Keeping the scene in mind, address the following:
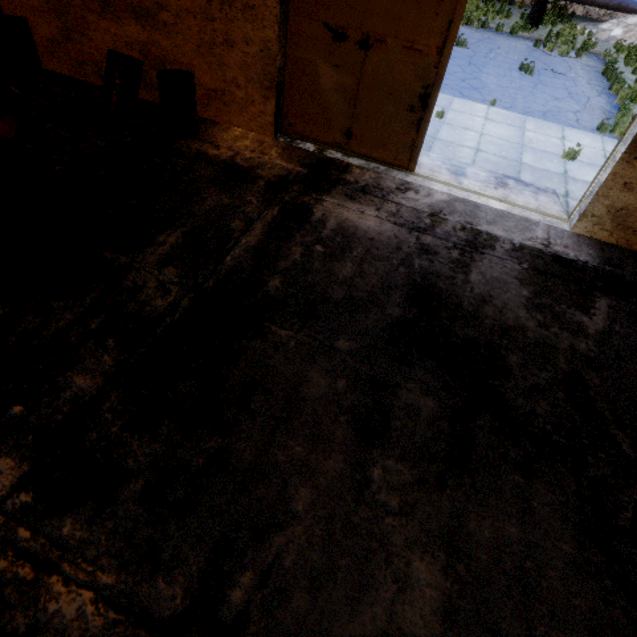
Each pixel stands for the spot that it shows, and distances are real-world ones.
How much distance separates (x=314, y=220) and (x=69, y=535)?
4761 mm

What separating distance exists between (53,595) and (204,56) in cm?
786

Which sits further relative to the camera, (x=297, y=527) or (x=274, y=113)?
(x=274, y=113)

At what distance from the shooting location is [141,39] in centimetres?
749

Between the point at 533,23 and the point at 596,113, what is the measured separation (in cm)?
918

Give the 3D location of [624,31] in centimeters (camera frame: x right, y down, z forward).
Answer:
(1361, -1283, 1780)

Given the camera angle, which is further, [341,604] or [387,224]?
[387,224]

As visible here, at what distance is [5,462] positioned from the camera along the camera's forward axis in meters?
3.74

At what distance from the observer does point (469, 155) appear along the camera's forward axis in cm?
931

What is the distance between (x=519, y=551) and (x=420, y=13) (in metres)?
6.82

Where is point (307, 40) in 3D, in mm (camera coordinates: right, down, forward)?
(-175, -4690, 6726)

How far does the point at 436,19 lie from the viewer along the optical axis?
5.88m

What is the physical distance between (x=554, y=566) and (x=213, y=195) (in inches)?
240

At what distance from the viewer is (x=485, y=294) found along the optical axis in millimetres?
5810

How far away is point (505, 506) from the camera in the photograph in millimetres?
4025

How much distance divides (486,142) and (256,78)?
19.0 feet

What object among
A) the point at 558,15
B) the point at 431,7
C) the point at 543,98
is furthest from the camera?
the point at 558,15

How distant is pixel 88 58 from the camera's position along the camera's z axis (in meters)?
8.22

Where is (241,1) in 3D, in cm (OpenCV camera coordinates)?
(-124, -512, 640)

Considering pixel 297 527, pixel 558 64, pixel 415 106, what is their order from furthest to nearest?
pixel 558 64, pixel 415 106, pixel 297 527

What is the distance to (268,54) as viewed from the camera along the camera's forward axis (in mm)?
6843

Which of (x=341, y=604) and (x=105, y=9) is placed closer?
(x=341, y=604)

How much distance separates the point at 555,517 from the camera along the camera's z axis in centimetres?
402
